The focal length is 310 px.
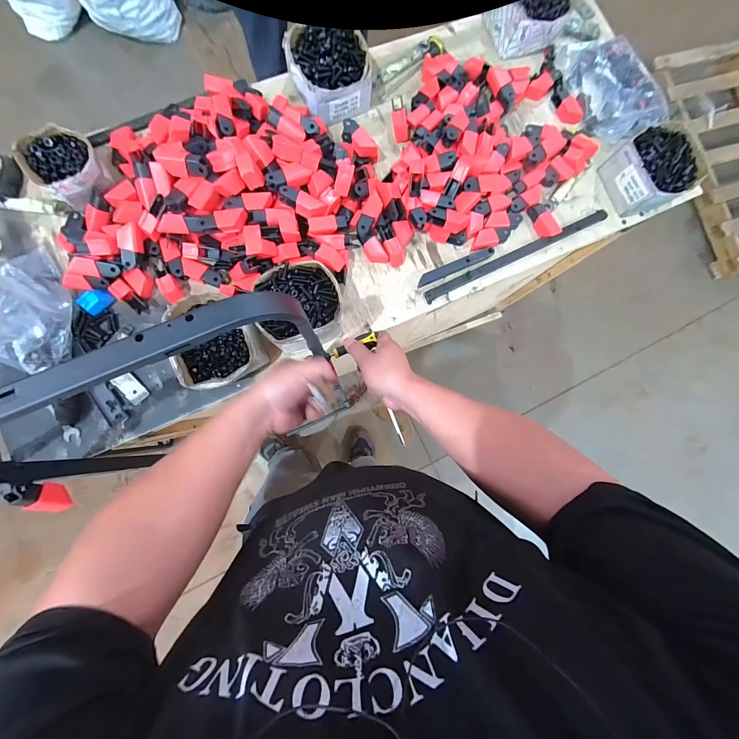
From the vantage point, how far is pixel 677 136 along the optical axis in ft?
2.380

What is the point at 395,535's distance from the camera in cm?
26.8

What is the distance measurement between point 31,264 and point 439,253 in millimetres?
809

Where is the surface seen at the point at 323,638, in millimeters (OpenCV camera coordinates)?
(-32, 186, 217)

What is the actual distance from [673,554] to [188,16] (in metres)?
2.832

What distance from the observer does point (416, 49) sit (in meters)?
0.766

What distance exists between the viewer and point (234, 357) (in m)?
0.588

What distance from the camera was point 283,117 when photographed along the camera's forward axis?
0.630 metres

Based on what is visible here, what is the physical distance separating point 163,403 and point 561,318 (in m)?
1.669

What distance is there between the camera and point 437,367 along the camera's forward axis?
1.431m

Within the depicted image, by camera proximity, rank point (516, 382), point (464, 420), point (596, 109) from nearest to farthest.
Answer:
point (464, 420) < point (596, 109) < point (516, 382)

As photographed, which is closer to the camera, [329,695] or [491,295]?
[329,695]

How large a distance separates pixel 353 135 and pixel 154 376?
0.639 meters

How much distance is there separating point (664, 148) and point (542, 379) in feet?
3.160

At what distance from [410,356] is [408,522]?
3.906 feet

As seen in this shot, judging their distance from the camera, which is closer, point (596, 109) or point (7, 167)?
point (7, 167)

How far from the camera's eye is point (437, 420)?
408 mm

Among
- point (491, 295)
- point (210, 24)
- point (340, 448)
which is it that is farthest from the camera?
point (210, 24)

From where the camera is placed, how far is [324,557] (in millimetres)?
272

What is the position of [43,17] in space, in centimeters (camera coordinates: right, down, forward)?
(-160.1, -172.8, 154.3)

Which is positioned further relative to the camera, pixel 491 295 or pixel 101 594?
pixel 491 295

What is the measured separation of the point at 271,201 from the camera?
2.013 feet

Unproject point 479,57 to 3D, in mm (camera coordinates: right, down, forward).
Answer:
(272, -771, 777)
